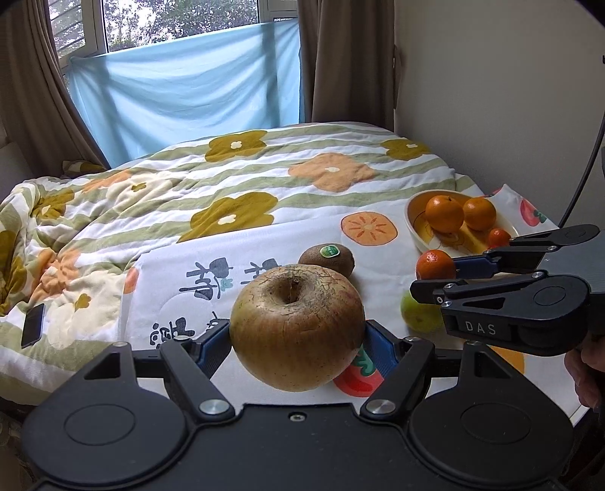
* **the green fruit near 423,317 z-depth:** 9.9 inches
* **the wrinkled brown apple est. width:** 2.5 inches
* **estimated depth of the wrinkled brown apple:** 4.6 inches
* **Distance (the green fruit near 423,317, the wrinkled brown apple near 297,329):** 7.3 inches
